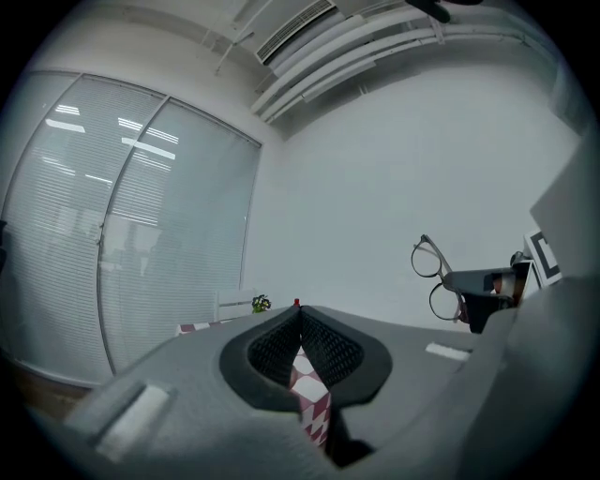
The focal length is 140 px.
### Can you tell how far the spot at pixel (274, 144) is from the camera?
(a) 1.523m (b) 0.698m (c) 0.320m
a

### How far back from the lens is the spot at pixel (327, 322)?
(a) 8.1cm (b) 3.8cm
a

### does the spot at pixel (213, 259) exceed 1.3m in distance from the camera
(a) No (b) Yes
a

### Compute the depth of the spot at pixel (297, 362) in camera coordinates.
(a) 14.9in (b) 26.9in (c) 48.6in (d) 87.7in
a

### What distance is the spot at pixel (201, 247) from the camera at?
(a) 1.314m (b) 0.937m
b

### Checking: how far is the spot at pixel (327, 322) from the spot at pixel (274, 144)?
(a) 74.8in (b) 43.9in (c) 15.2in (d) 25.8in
a

